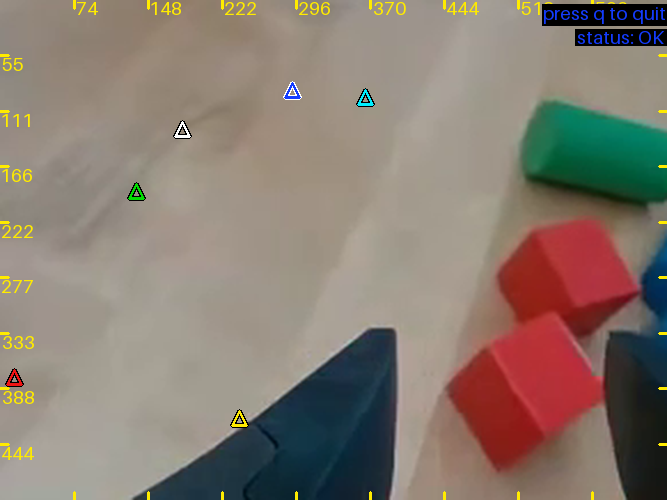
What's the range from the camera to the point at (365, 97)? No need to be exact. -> ~288 millimeters
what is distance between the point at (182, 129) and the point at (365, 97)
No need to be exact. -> ~73 millimeters
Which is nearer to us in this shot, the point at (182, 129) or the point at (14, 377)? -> The point at (14, 377)
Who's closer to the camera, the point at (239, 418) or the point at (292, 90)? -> The point at (239, 418)
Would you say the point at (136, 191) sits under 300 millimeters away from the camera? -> Yes
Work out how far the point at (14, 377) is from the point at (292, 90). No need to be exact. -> ~139 millimeters
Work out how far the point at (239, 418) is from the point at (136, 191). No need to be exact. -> ~79 millimeters
